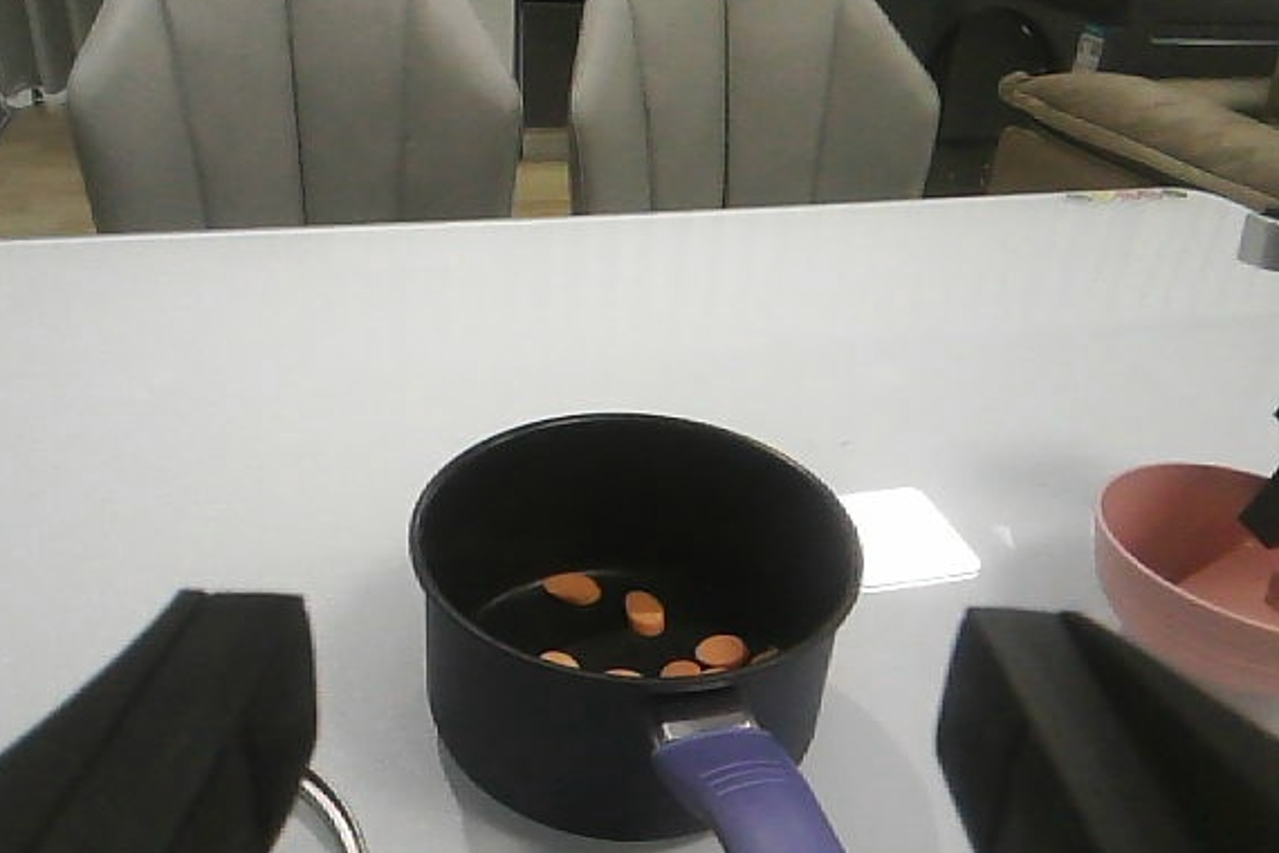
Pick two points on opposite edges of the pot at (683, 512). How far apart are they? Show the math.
Real span ≈ 13.8 cm
Opposite edges: (449, 749), (820, 701)
Span in pixels = √((820 - 449)² + (749 - 701)²) = 374 px
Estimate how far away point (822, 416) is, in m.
0.678
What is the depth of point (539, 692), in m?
0.357
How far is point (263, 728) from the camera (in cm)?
8.9
